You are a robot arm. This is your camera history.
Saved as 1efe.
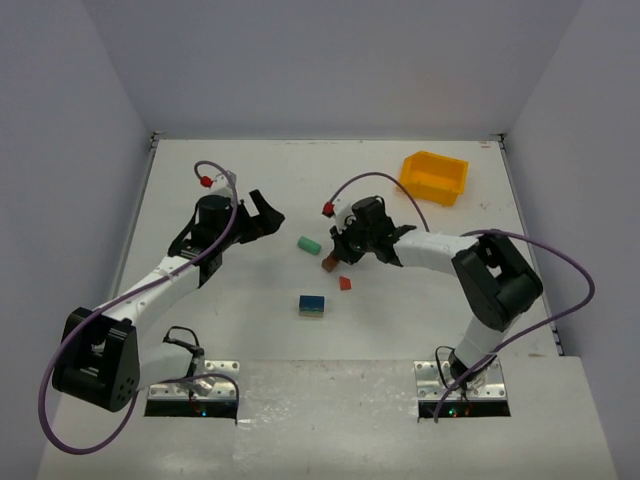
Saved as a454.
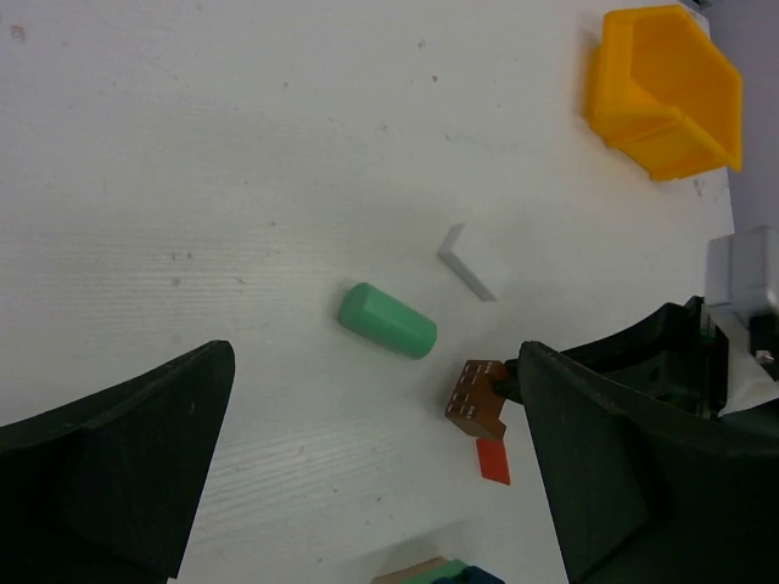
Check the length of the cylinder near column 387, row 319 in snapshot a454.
6.6 cm.

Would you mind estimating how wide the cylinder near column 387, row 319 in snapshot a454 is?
3.1 cm.

